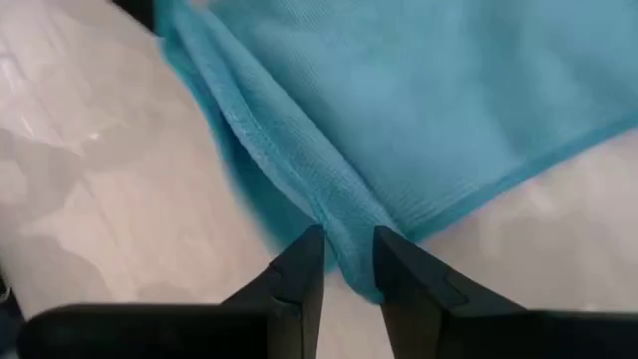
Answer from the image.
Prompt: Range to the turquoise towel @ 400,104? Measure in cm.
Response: Approximately 14.0 centimeters

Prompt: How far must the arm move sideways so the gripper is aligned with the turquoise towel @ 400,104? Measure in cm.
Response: Right by 2.4 centimeters

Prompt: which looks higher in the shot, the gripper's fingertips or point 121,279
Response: The gripper's fingertips

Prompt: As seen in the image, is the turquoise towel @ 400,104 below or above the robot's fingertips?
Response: Above

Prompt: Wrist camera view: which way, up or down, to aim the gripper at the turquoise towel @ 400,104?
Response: Up

